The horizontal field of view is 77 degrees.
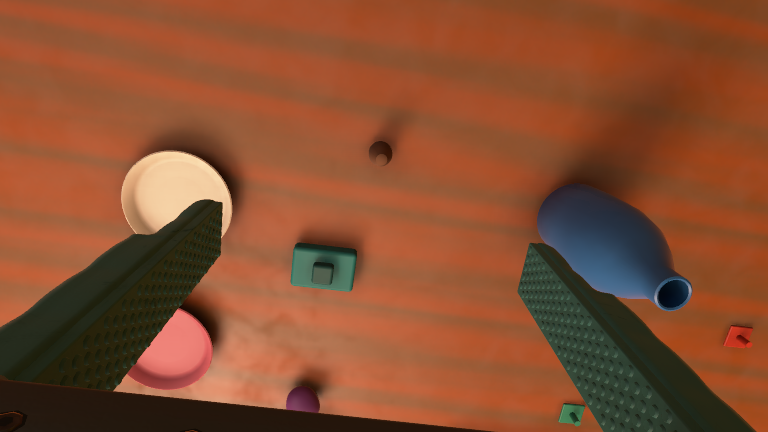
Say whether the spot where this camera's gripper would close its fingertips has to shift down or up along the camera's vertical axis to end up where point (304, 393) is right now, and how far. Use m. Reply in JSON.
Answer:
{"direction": "down", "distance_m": 0.174}

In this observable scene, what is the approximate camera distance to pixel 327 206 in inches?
18.71

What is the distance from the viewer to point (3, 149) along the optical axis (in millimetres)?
446

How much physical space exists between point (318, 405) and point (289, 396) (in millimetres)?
32

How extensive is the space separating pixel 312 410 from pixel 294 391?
2.8 centimetres

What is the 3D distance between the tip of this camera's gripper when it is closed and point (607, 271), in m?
0.237

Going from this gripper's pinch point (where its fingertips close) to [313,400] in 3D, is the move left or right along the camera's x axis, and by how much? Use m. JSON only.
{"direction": "left", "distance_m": 0.071}

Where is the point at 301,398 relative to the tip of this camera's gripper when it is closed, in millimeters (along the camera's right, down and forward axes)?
(-83, 178, 303)

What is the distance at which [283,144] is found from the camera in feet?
1.493

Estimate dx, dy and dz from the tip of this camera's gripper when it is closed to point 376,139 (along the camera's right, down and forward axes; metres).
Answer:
(-0.003, -0.086, 0.250)

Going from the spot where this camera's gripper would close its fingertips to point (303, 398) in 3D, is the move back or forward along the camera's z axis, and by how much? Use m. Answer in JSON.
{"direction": "forward", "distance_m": 0.304}

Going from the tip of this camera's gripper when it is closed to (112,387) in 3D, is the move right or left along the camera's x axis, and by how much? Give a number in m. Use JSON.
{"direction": "left", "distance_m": 0.064}

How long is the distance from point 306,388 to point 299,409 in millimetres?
23

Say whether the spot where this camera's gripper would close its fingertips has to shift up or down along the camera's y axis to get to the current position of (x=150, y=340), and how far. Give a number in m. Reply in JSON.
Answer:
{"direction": "down", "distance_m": 0.022}

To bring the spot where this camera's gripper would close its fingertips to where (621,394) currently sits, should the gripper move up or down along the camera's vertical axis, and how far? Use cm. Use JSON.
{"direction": "down", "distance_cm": 3.3}

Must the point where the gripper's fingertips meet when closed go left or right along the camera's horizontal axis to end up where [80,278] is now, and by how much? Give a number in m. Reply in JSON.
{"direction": "left", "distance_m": 0.073}

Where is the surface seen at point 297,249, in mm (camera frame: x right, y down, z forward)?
(-83, 32, 469)

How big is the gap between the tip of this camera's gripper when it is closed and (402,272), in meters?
0.296

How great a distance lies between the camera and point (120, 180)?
18.07 inches

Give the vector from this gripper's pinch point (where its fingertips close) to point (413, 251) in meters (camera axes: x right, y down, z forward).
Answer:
(0.034, 0.022, 0.285)
